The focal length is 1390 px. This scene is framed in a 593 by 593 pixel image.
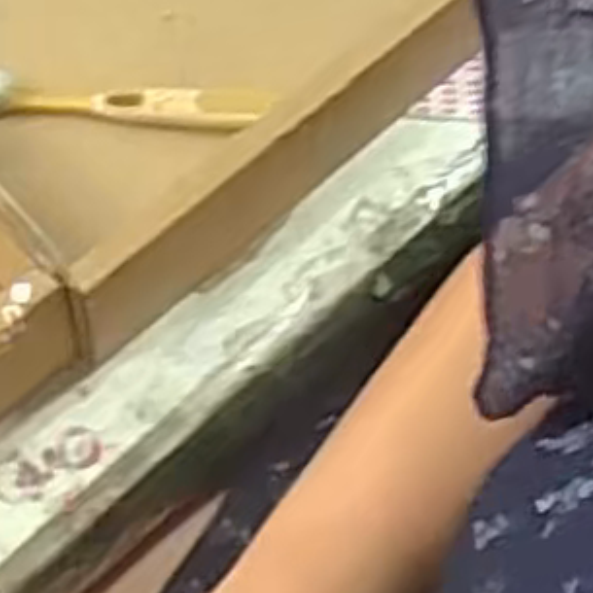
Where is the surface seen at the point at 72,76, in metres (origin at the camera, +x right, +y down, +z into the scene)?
(-0.088, -0.086, 0.539)

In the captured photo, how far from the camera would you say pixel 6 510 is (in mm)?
472

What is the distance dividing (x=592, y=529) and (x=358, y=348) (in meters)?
0.226

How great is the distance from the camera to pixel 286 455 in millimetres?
548

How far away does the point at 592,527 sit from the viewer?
320mm

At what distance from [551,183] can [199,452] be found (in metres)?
0.221

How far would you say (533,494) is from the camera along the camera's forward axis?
34.9 centimetres

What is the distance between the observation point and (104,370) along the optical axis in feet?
1.628

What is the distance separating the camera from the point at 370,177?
538 millimetres

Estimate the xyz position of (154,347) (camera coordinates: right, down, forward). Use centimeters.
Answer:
(-5.1, 1.8, 50.2)

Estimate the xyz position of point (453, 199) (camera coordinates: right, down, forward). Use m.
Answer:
(0.060, -0.038, 0.536)

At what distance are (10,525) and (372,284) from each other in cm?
15.8

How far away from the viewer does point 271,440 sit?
0.539 m

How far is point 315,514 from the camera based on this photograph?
0.425 m

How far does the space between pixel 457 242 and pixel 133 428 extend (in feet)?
0.484

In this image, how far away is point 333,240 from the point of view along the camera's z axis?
52.6 cm
